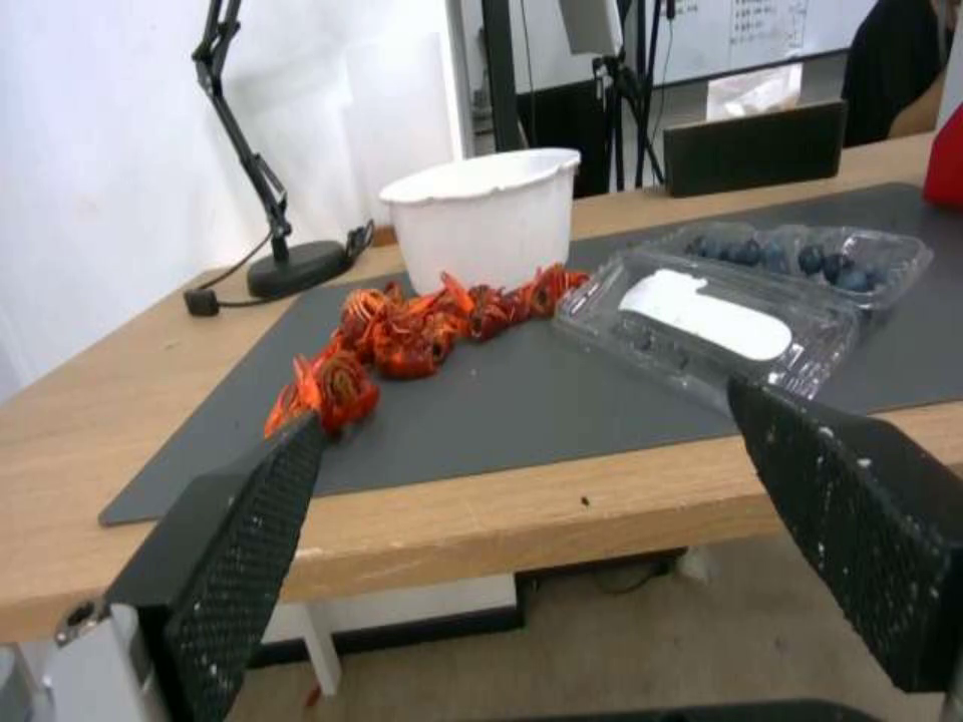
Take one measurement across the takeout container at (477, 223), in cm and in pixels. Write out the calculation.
Real size ≈ 18.2 cm
Opposite edges: (397, 234), (570, 212)
Apparent size = √((570 − 397)² + (234 − 212)²) = 174 px
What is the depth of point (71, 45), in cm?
77.4
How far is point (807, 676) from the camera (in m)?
1.001
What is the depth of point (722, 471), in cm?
25.6
